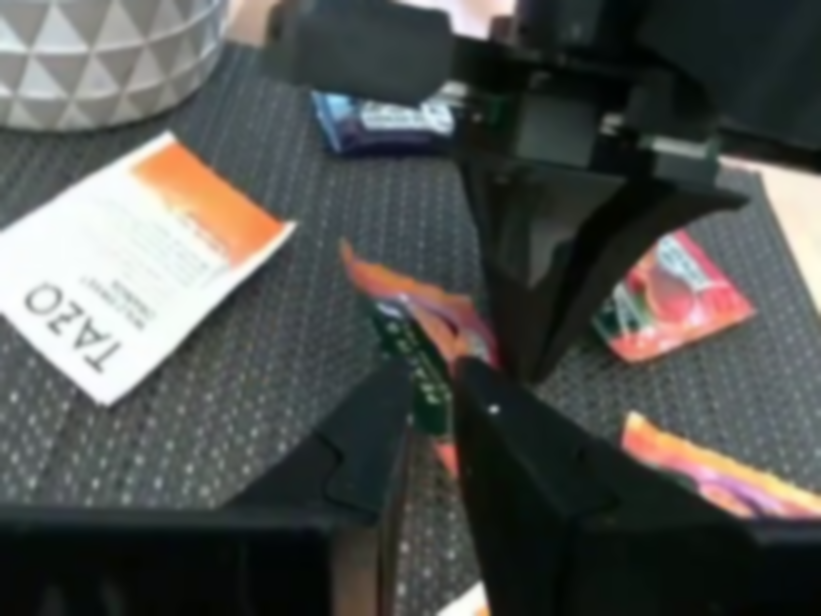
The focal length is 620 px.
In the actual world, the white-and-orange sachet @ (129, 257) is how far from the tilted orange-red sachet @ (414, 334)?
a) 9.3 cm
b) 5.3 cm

a

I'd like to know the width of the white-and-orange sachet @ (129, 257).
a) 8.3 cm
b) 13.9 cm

a

